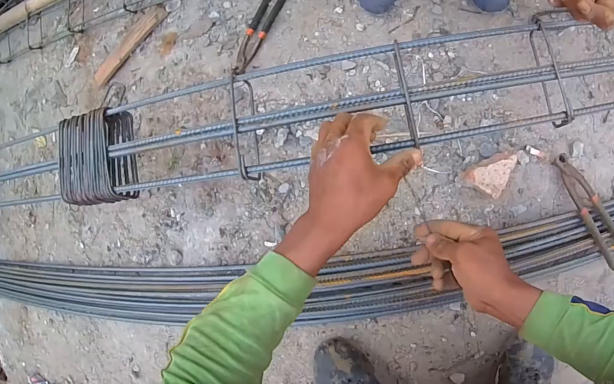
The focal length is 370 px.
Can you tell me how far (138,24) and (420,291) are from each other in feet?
2.904

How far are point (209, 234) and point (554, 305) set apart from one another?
1.878 feet

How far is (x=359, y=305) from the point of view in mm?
595

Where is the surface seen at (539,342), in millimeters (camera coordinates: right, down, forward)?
(235, 176, 313)

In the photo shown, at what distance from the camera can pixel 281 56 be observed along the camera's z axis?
0.688 m

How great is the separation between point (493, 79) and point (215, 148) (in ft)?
1.675

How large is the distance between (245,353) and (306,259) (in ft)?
0.356

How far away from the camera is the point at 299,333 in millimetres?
609

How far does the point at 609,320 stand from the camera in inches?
10.34

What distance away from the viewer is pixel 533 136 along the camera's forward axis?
55.1 cm

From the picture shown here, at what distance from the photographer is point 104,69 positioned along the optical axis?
791 millimetres

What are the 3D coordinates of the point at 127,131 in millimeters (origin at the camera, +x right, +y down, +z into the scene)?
(-324, -91, 591)

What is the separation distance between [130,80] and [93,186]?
0.384 metres

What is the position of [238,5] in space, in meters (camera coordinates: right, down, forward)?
(-0.168, -0.403, 0.732)

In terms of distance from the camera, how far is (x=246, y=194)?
67.5 cm

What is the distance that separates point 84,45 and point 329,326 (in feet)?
3.090

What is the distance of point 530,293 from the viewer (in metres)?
0.323

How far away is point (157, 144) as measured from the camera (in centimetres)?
50.2
